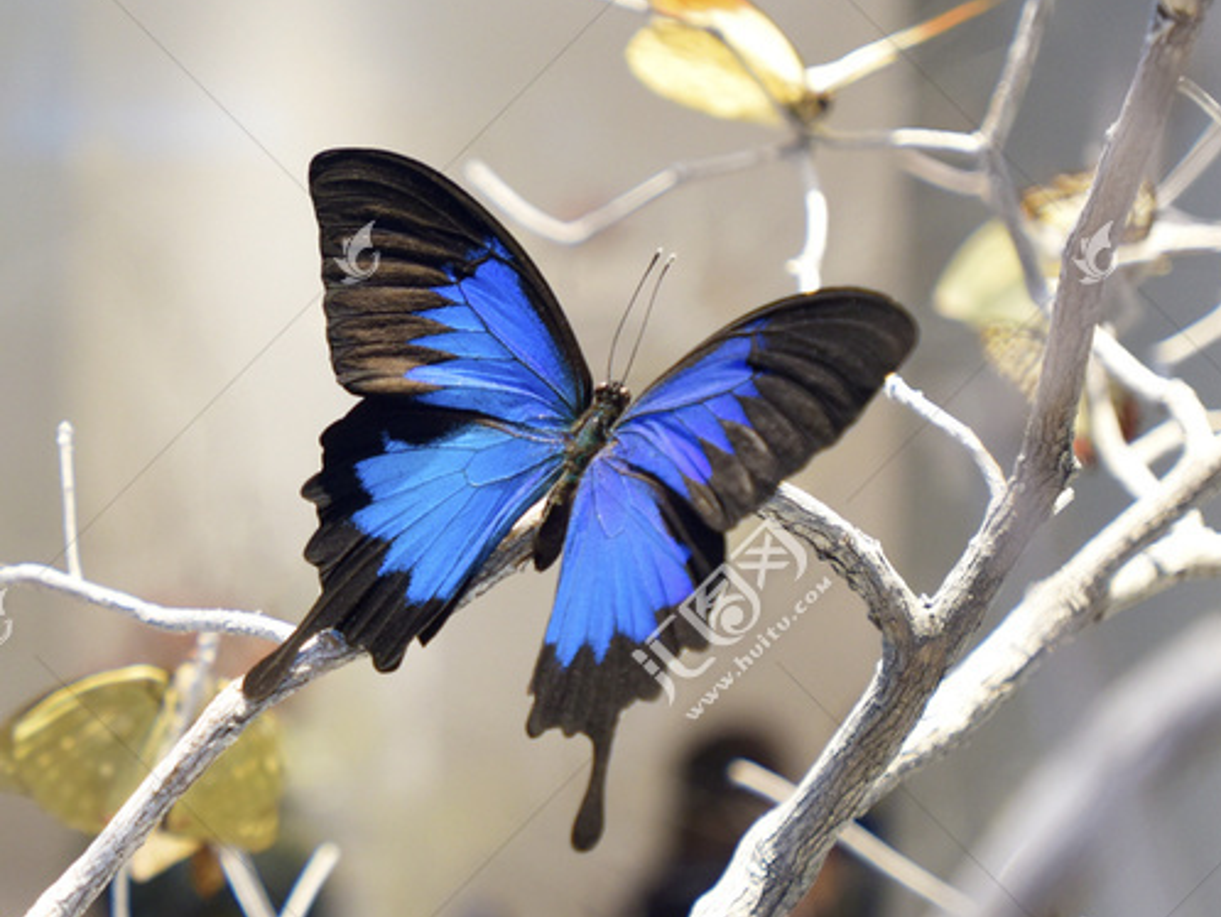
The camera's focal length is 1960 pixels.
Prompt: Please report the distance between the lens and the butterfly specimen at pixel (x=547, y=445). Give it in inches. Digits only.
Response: 11.7

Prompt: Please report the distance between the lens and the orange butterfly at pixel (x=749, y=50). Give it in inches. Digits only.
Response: 14.9

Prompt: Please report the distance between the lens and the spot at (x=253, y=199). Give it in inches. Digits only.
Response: 17.9

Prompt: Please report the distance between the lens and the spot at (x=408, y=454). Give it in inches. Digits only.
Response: 11.7

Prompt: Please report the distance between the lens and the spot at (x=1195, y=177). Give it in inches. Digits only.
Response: 16.9

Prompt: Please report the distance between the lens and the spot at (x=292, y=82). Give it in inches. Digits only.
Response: 17.8

